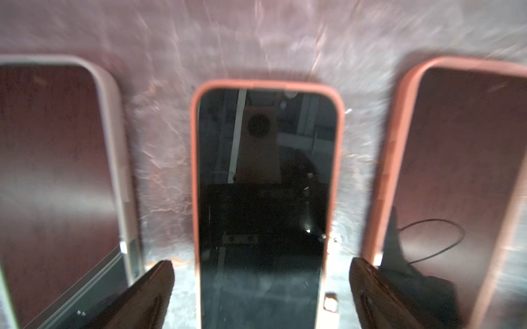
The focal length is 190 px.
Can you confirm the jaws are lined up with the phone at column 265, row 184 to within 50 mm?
Yes.
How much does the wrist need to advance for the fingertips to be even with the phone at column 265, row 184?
0.9 in.
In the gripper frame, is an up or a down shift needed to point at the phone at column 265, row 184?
Up.
